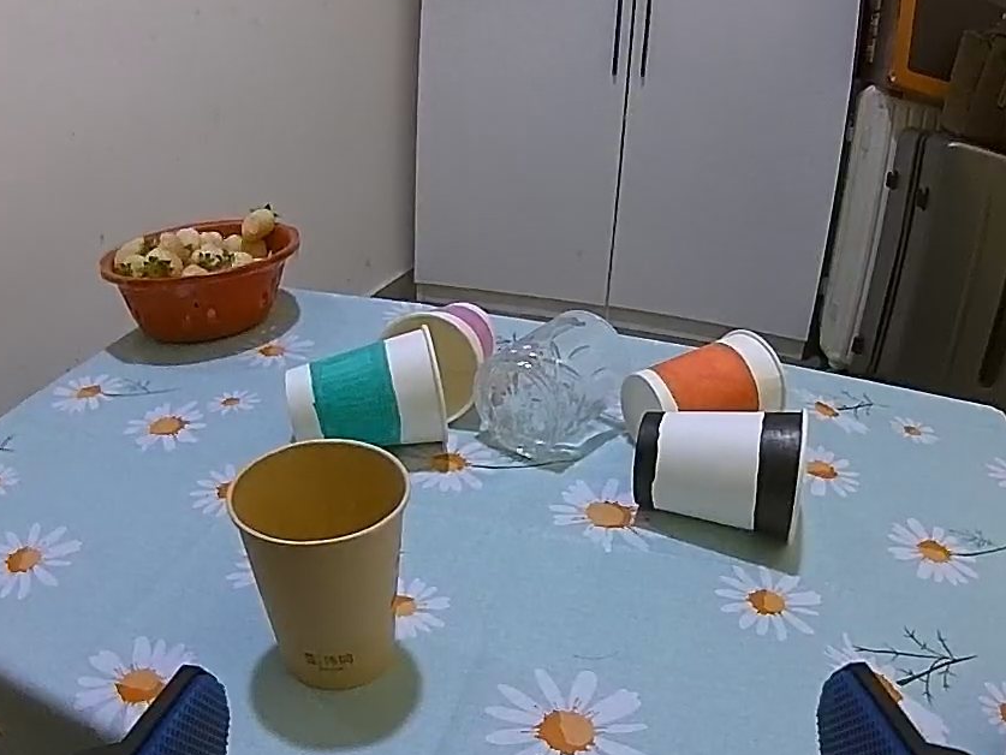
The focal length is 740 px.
1. how long is the tan paper cup at (321, 566) actually, not in the image
Roughly is fine. Don't use digits.
Ten centimetres.
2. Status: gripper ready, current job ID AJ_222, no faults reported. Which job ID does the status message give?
AJ_222
3. The orange cup at (709, 378) is how far from the teal-banded cup at (365, 394)? Roughly is fine. Don't use digits.
Twenty-one centimetres.
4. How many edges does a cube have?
A cube has twelve edges.
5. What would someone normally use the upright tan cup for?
It is normally used for holding a drink.
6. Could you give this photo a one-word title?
Cups
7. Could you tell me the width of the tan paper cup at (321, 566)? Roughly is fine. Don't use digits.
Six centimetres.
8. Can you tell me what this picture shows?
Several paper cups and a clear patterned vessel sit on a flowery blue tablecloth, with a bowl of pale strawberries behind them and white cabinet doors in the background.
